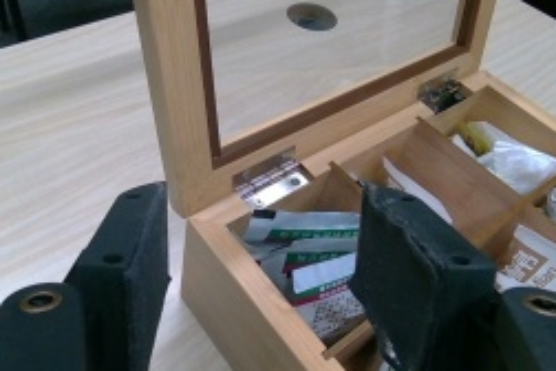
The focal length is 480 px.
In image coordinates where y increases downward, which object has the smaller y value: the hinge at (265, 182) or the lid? the lid
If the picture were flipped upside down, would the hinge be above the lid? yes
